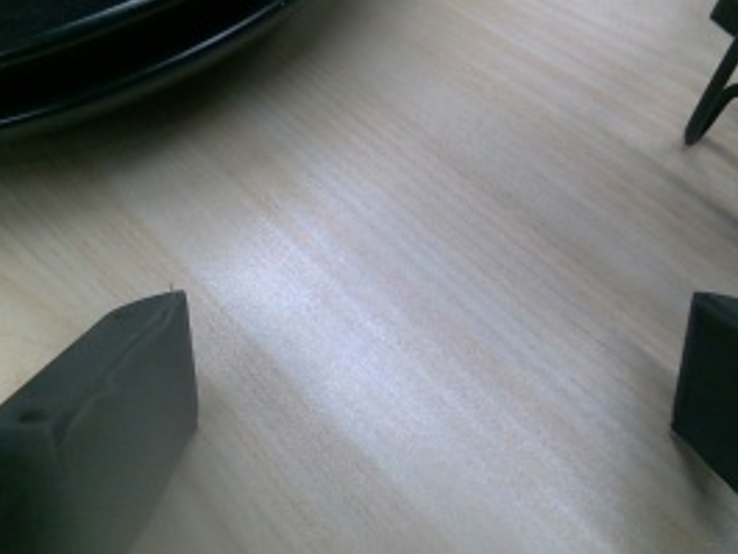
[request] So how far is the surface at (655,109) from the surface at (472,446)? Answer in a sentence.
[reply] The straight-line distance between the surface at (655,109) and the surface at (472,446) is 88 millimetres.
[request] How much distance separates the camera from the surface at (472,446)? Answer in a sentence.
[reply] As far as I can tell, the surface at (472,446) is 99 millimetres from the camera.
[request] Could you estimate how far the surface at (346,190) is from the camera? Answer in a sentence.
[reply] The camera is separated from the surface at (346,190) by 125 millimetres.
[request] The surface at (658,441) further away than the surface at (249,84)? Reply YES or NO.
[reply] NO
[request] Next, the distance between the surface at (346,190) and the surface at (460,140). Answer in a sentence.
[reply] The segment joining the surface at (346,190) and the surface at (460,140) has a length of 28 millimetres.
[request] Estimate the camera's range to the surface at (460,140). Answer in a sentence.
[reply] From the viewpoint of this photo, the surface at (460,140) is 131 millimetres away.
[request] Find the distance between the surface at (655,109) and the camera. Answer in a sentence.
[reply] The camera is separated from the surface at (655,109) by 134 millimetres.
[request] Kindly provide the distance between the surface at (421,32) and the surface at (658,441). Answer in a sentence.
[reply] The surface at (658,441) lies at a distance from the surface at (421,32) of about 106 millimetres.
